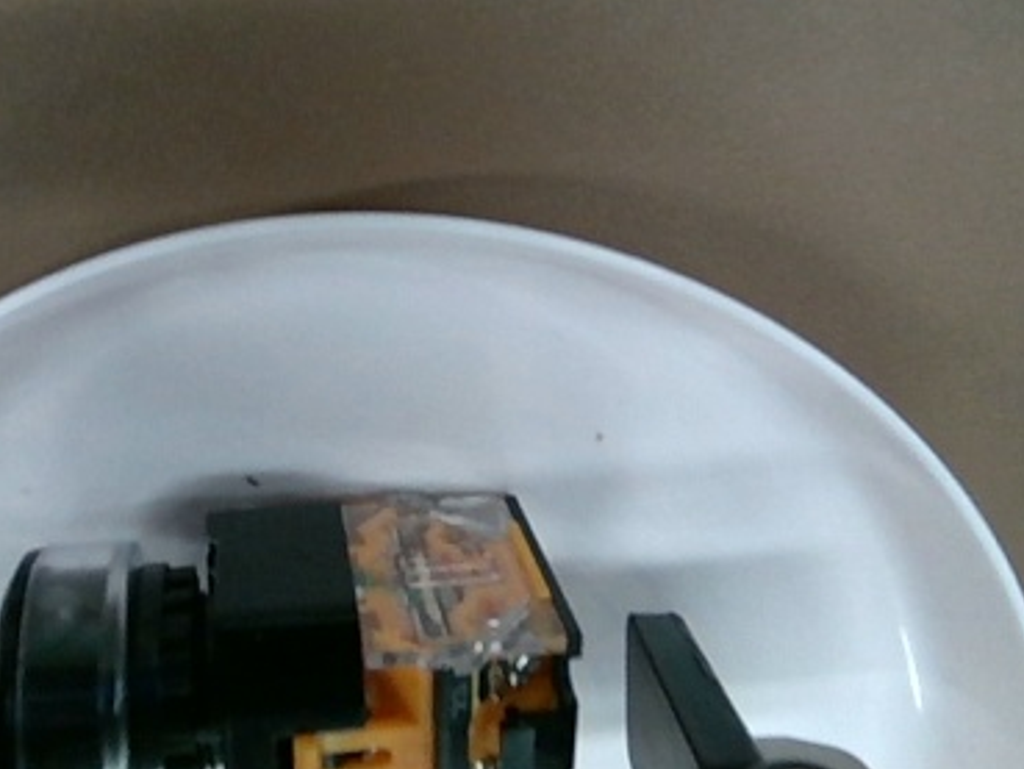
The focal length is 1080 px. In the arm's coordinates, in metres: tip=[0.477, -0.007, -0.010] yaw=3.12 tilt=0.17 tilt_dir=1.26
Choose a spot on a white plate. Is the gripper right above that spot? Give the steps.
White plate: at (376, 353)
Spot straight below the gripper: (309, 636)
Offset right in the image ≈ 0.011 m
Offset up in the image ≈ 0.049 m
Image right, in the arm's axes = (cos(yaw), sin(yaw)) = (cos(3.12), sin(3.12)) = (-1.000, 0.022)
Image up, in the arm's axes = (-sin(yaw), cos(yaw)) = (-0.022, -1.000)
Move = offset right * image right + offset up * image up = 0.011 * (-1.000, 0.022) + 0.049 * (-0.022, -1.000) = (-0.012, -0.049) m
Target = tip + move = (0.477, -0.007) + (-0.012, -0.049) = (0.465, -0.056) m
Distance to move = sqrt((-0.012)^2 + (-0.049)^2) = 0.050 m
Lined up (within 0.02 m)? 0.050 >= 0.02, so no
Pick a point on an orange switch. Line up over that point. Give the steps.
Orange switch: at (295, 673)
Spot straight below the gripper: (309, 636)
Offset right in the image ≈ 0.002 m
Offset up in the image ≈ 0.024 m (measured in the arm's xy plane; from this camera angle, the point appears below the landing spot)
Image right, in the arm's axes = (cos(yaw), sin(yaw)) = (cos(3.12), sin(3.12)) = (-1.000, 0.022)
Image up, in the arm's axes = (-sin(yaw), cos(yaw)) = (-0.022, -1.000)
Move = offset right * image right + offset up * image up = 0.002 * (-1.000, 0.022) + 0.024 * (-0.022, -1.000) = (-0.003, -0.024) m
Target = tip + move = (0.477, -0.007) + (-0.003, -0.024) = (0.474, -0.031) m
Distance to move = sqrt((-0.003)^2 + (-0.024)^2) = 0.024 m
Already lined up (within 0.02 m)? 0.024 >= 0.02, so no
